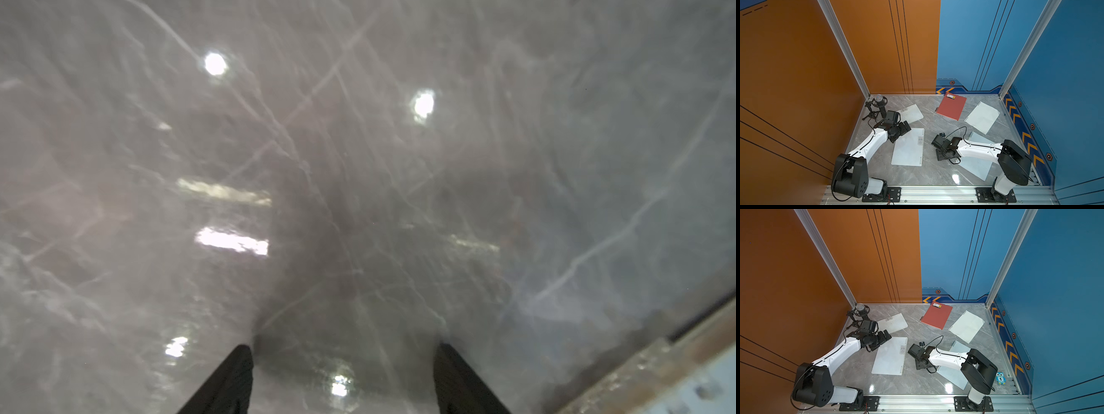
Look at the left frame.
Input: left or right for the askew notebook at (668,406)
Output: Right.
